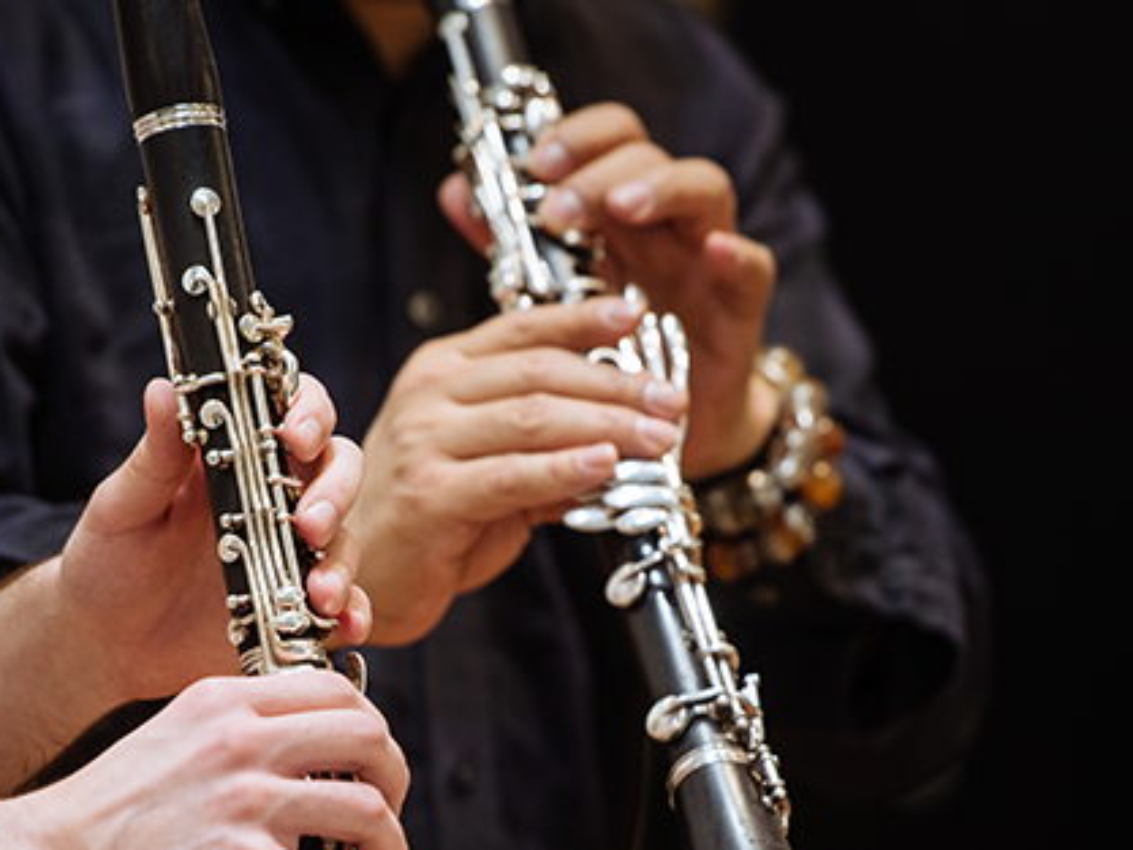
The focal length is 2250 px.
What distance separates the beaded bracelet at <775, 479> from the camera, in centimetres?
73.6 cm
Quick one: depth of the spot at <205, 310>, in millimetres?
444 mm
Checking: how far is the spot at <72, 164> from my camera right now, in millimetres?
687 mm
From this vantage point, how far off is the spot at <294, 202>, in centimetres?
73.1 cm
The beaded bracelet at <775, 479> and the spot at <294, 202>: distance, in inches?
7.1 in
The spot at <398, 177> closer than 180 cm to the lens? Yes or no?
Yes
